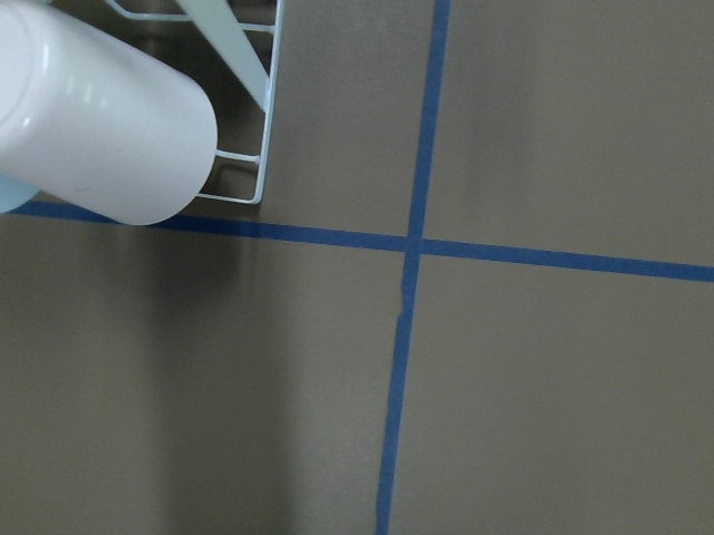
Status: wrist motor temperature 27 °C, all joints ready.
Operator: Work out how far the spot at pixel (x=315, y=501) is from the camera's viewpoint. (in millimetres) Return JSON.
Robot: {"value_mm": 343}
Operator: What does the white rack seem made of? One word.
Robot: Metal
Operator: Is the spot at pixel (x=123, y=130) or is the spot at pixel (x=681, y=342) the farther one from the camera? Return JSON.
Robot: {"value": "spot at pixel (x=681, y=342)"}
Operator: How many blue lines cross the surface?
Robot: There are two blue lines.
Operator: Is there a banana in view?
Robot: No, there isn't.
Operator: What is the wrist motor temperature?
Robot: The wrist motor temperature is 27 °C.
Operator: What's the depth to the cream cup seen at (x=95, y=124)? (in millimetres) Return JSON.
Robot: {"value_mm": 180}
